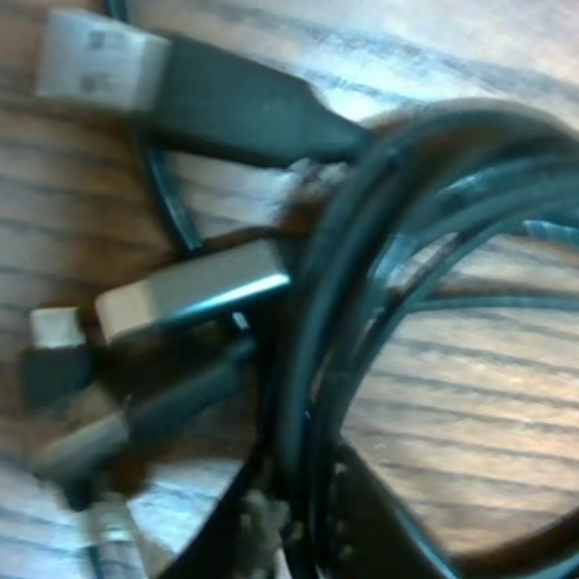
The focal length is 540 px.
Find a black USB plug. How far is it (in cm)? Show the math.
Pixel: (218, 105)
Endpoints: (44, 48), (357, 152)
Span in pixels = √((357 − 44)² + (152 − 48)²) = 330 px
True span ≈ 5.0 cm
Distance = focal length × true span / span in pixels = 540 × 5.0 / 330 = 8.2 cm
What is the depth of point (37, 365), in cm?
8.6
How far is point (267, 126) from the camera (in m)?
0.085
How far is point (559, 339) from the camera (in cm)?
11.3
